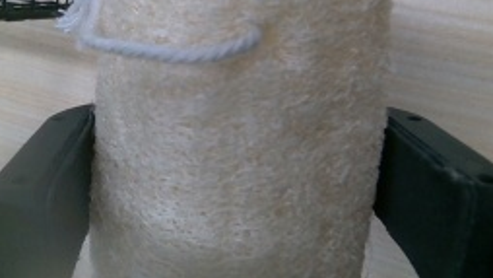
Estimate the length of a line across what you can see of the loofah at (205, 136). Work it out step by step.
Actual size ≈ 5.3 cm
Edge pixels: (95, 134), (380, 141)
Apparent size = √((380 − 95)² + (141 − 134)²) = 285 px
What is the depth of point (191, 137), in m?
0.069
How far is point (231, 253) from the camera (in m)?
0.073
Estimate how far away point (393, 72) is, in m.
0.135
